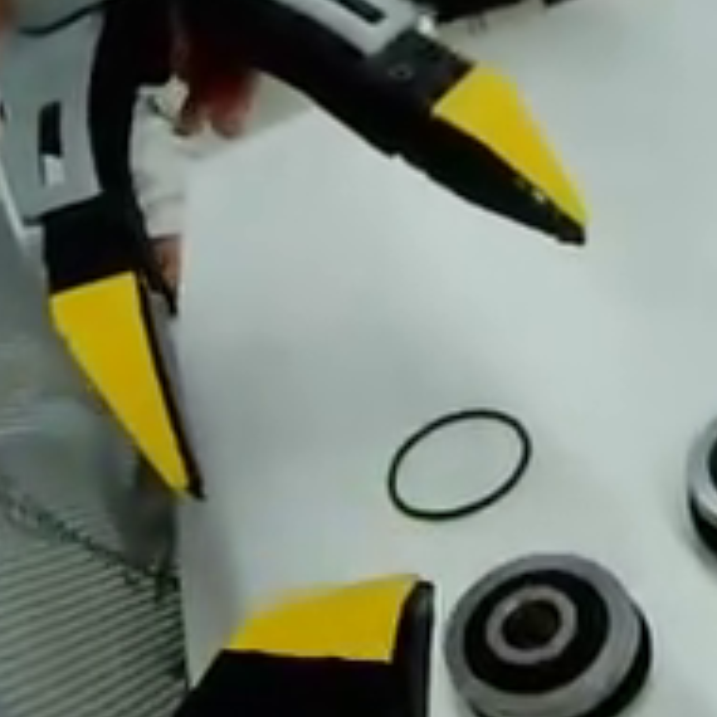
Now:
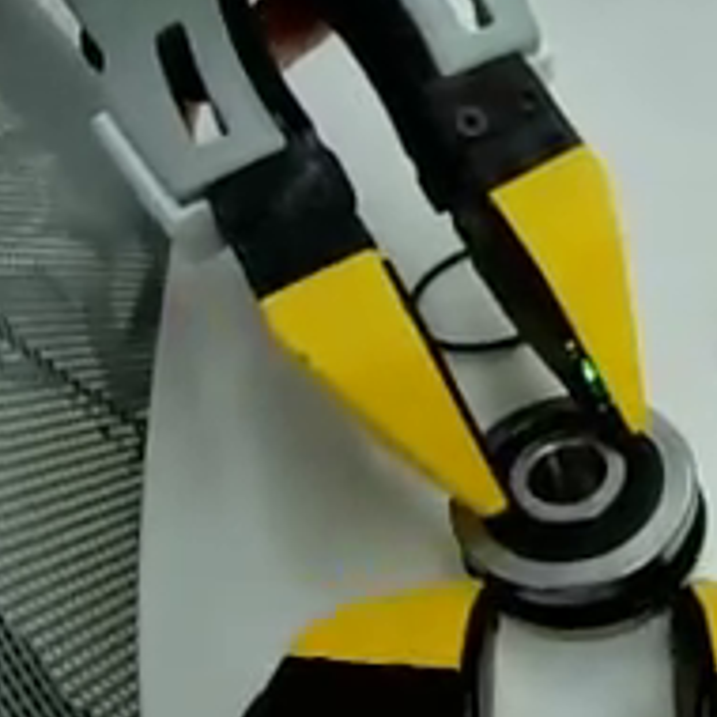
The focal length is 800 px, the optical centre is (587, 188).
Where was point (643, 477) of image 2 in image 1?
[591, 618]
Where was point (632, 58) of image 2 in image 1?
hidden
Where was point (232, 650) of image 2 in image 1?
out of view
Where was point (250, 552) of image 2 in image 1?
hidden
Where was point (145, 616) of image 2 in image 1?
out of view
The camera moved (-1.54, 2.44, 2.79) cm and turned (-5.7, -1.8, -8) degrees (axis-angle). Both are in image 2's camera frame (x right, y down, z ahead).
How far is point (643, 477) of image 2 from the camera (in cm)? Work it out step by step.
In image 1: (591, 618)
Lens distortion: too large to triangulate
Depth by eye ≈ 12.3 cm
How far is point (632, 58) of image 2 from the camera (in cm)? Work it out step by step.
In image 1: hidden, so can't triangulate
Depth by eye ≈ 30.5 cm
